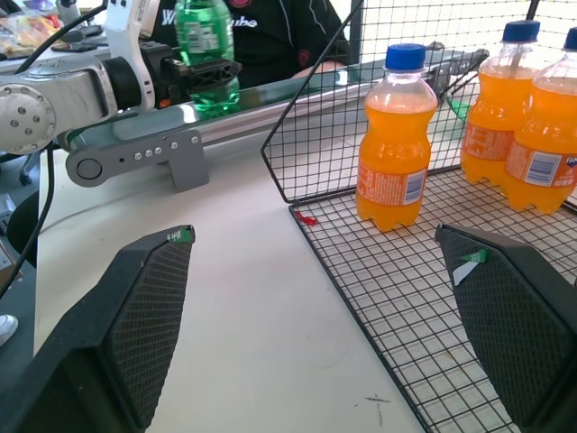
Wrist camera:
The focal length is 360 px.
Estimate depth: the bottle at column 204, row 37. Roughly is fine.

37cm

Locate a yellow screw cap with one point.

Not visible

